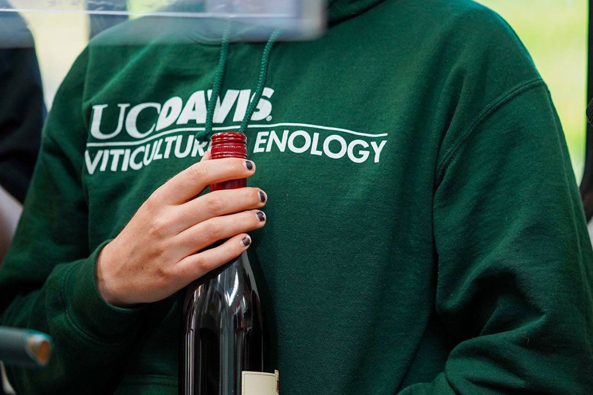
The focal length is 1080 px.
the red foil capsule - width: 3.0 centimeters
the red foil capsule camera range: 89.9 centimeters
